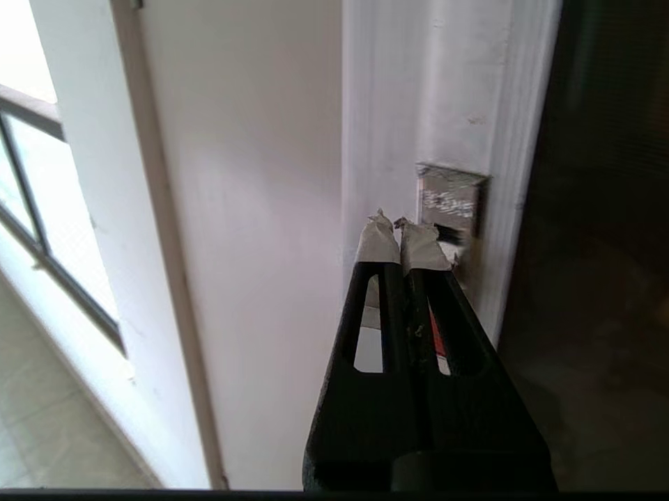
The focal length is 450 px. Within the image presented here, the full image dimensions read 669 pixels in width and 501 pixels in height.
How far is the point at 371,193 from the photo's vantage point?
218 mm

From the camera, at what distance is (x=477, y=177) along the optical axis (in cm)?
17.6

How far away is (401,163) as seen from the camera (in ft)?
0.657

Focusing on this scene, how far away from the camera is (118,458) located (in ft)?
5.762

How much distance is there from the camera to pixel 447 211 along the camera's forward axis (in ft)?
0.603

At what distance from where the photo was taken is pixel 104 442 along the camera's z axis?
1812 mm

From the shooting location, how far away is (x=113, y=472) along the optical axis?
1.713 meters

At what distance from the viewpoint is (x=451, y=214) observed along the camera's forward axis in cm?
18.3

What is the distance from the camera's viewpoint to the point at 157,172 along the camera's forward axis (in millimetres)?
922
